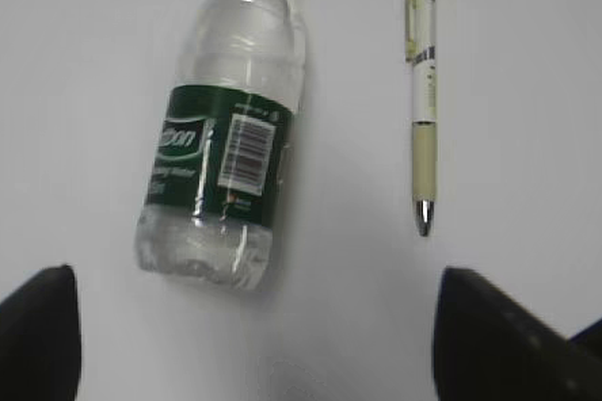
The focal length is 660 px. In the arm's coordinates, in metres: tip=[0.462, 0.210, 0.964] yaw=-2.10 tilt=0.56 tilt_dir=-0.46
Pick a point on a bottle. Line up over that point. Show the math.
Bottle: pixel (205, 222)
Where the gripper would land: (266, 292)
Gap right in the image: about -0.024 m
Gap up in the image: about 0.029 m
Image right, in the arm's axes = (cos(yaw), sin(yaw)) = (cos(-2.10), sin(-2.10)) = (-0.505, -0.863)
Image up, in the arm's axes = (-sin(yaw), cos(yaw)) = (0.863, -0.505)
Move = gap right * image right + gap up * image up = -0.024 * (-0.505, -0.863) + 0.029 * (0.863, -0.505) = (0.037, 0.006) m
Target = tip + move = (0.462, 0.210) + (0.037, 0.006) = (0.499, 0.216) m
Distance to move = sqrt(0.037^2 + 0.006^2) = 0.037 m
Lined up before moving (within 0.02 m)? 0.037 >= 0.02, so no
